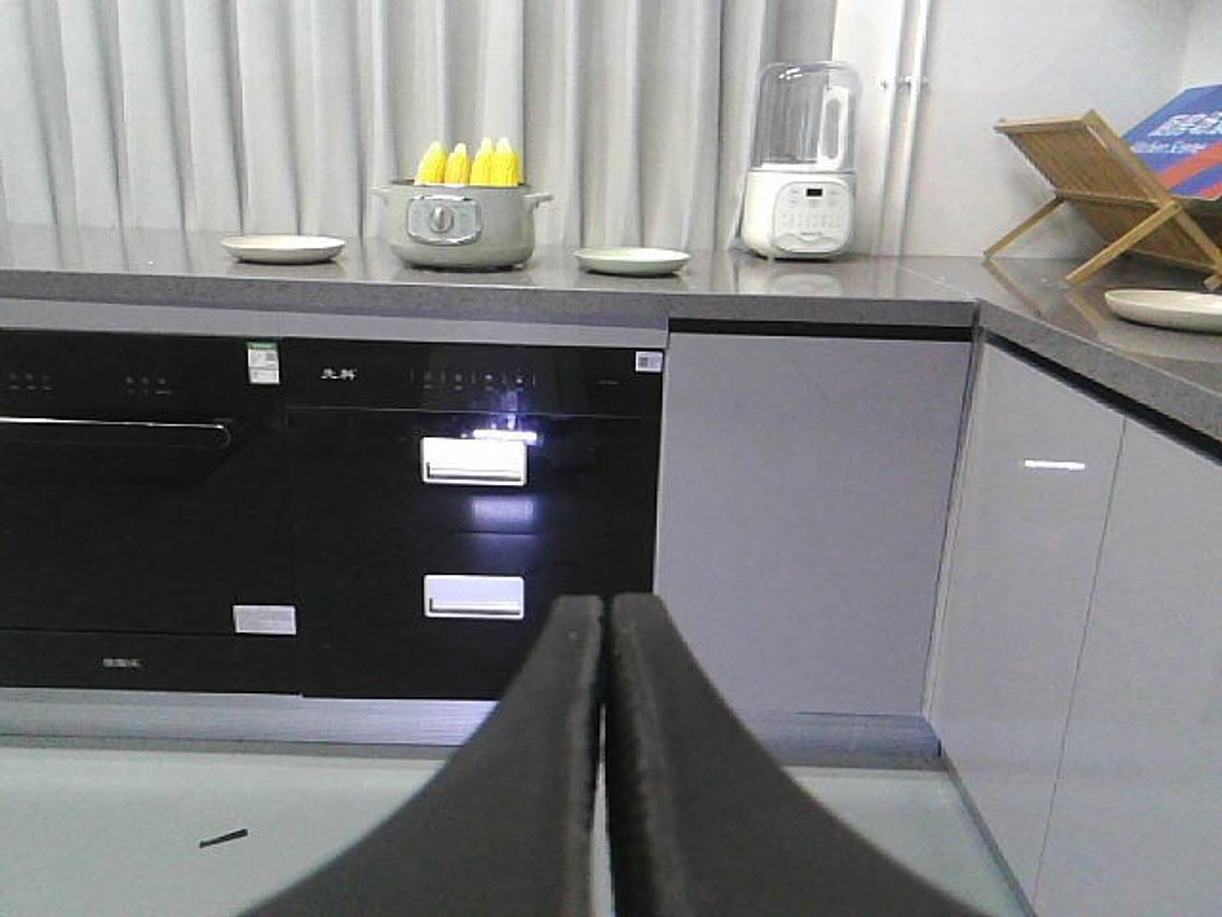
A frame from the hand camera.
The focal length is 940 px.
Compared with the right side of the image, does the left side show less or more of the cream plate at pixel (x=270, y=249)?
more
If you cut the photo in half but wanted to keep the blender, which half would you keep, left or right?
right
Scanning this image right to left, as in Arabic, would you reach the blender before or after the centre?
before
